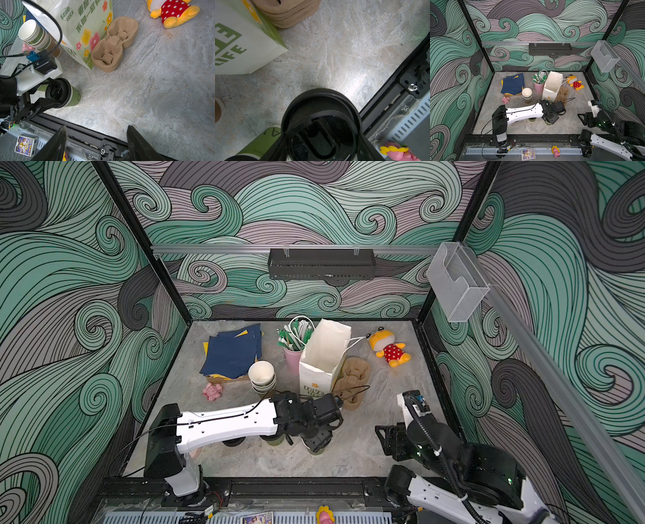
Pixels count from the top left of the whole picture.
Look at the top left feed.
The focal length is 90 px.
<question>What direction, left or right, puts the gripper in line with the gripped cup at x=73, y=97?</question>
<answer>left</answer>
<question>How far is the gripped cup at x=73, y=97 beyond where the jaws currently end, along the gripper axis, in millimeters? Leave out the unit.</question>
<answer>190</answer>
